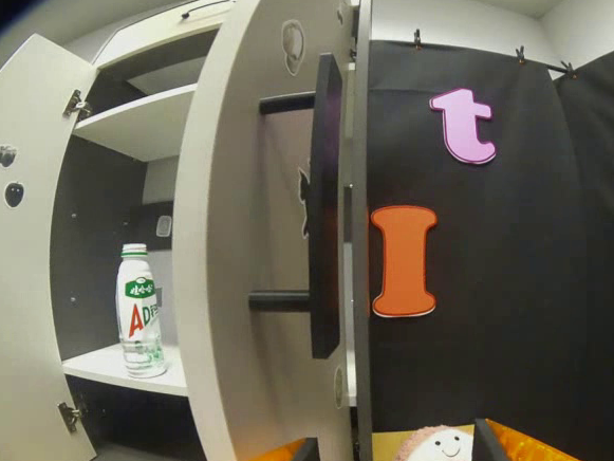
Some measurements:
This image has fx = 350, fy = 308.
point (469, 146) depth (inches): 35
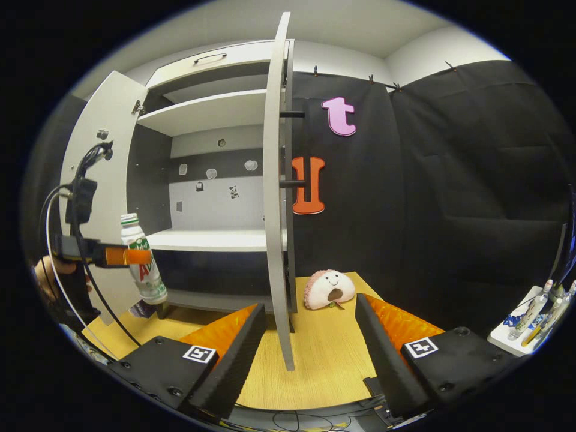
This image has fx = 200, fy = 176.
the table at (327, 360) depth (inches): 15
